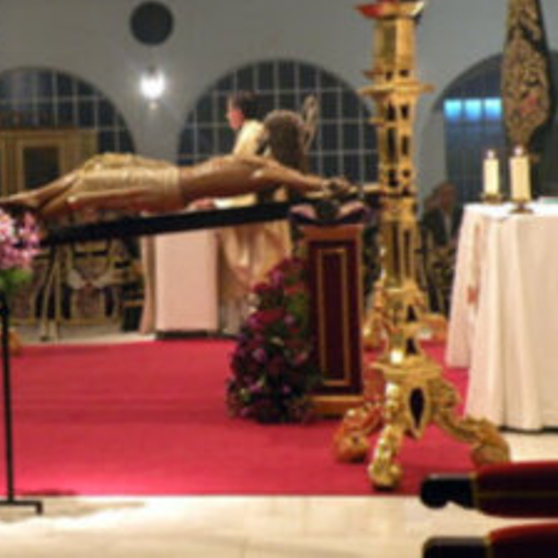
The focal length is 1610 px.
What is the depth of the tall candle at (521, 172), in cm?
760.0
